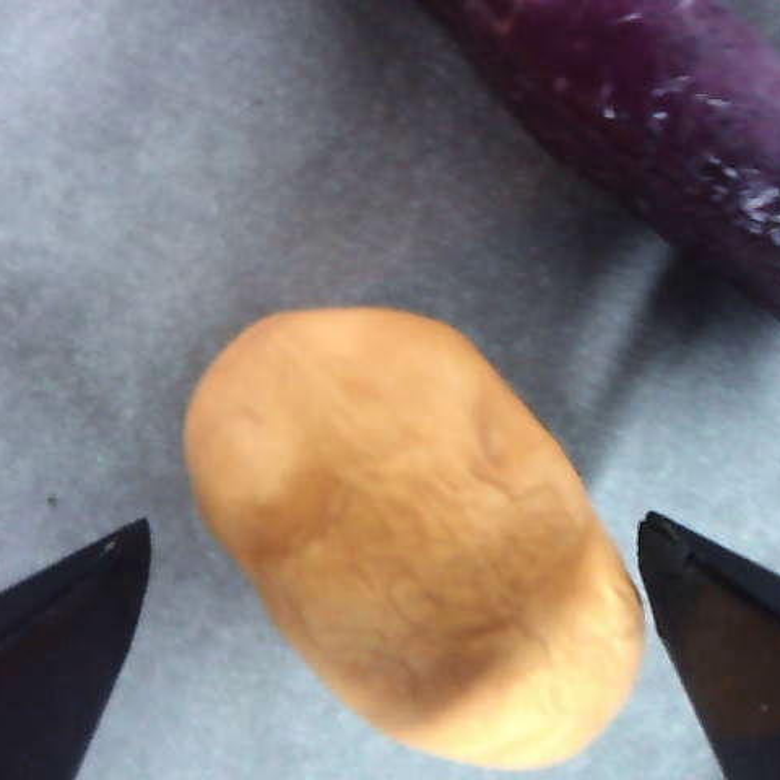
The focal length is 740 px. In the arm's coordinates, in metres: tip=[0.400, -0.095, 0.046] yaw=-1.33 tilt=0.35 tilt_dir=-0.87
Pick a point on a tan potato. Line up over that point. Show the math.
Tan potato: at (418, 537)
Going straight down, the gripper lands at: (395, 540)
Gap right in the picture ≈ -0.004 m
Gap up in the picture ≈ 0.010 m
Picture right, in the arm's axes = (cos(yaw), sin(yaw)) = (cos(-1.33), sin(-1.33)) = (0.238, -0.971)
Picture up, in the arm's axes = (-sin(yaw), cos(yaw)) = (0.971, 0.238)
Move = gap right × picture right + gap up × picture up = -0.004 × (0.238, -0.971) + 0.010 × (0.971, 0.238) = (0.009, 0.006) m
Target = tip + move = (0.400, -0.095) + (0.009, 0.006) = (0.409, -0.089) m
Length of the move = √(0.009² + 0.006²) = 0.011 m
Lined up before the move (within 0.02 m)? 0.011 < 0.02, so yes
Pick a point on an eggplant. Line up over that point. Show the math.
Eggplant: at (663, 98)
Going straight down, the gripper lands at: (395, 540)
Gap right in the picture ≈ 0.050 m
Gap up in the picture ≈ 0.076 m
Picture right, in the arm's axes = (cos(yaw), sin(yaw)) = (cos(-1.33), sin(-1.33)) = (0.238, -0.971)
Picture up, in the arm's axes = (-sin(yaw), cos(yaw)) = (0.971, 0.238)
Move = gap right × picture right + gap up × picture up = 0.050 × (0.238, -0.971) + 0.076 × (0.971, 0.238) = (0.086, -0.030) m
Target = tip + move = (0.400, -0.095) + (0.086, -0.030) = (0.486, -0.125) m
Length of the move = √(0.086² + (-0.030)²) = 0.091 m
Lined up before the move (within 0.02 m)? 0.091 ≥ 0.02, so no
